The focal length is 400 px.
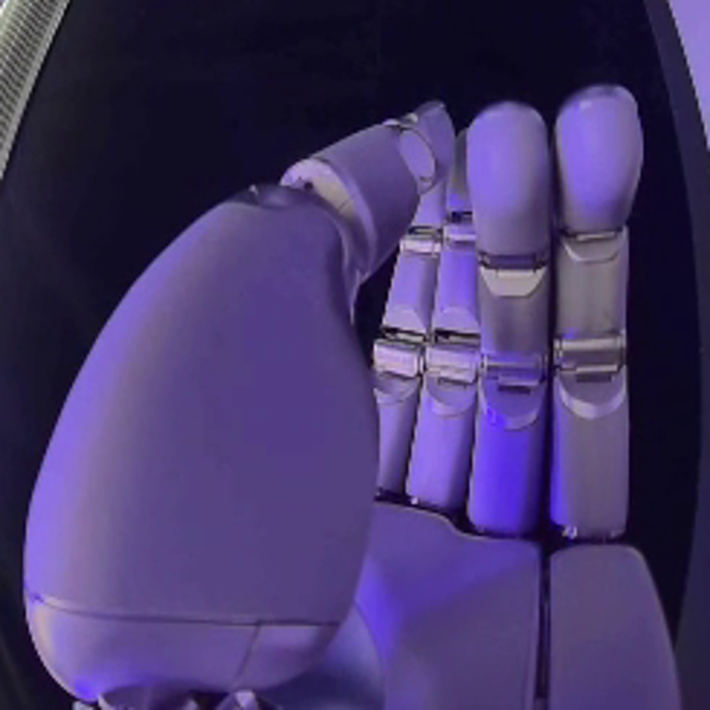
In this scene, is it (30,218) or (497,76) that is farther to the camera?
(30,218)

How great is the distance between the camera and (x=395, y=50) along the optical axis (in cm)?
56.0

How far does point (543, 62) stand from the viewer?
1.600 ft

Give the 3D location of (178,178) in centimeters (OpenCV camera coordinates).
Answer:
(-33.4, -26.0, 65.5)

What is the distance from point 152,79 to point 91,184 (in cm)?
24.5

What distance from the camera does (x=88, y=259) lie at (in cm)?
70.3

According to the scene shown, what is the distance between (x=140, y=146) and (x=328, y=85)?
0.435 metres

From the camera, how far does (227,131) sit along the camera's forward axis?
2.082 feet

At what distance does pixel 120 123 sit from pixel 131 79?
0.107 meters

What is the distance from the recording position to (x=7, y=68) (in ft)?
2.774

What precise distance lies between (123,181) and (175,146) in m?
0.149

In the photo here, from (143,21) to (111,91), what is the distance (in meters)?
0.188

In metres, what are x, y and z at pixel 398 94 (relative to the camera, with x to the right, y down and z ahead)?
(0.072, -0.322, 0.549)

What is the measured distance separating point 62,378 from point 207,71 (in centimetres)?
60.5

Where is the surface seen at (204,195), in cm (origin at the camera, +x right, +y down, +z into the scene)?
(-26.6, -22.1, 63.0)

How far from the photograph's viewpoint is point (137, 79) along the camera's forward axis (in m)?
0.747

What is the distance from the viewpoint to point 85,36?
0.883m

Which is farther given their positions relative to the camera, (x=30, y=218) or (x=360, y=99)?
(x=30, y=218)

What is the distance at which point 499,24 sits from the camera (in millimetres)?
513

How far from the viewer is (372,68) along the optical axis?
1.861 ft
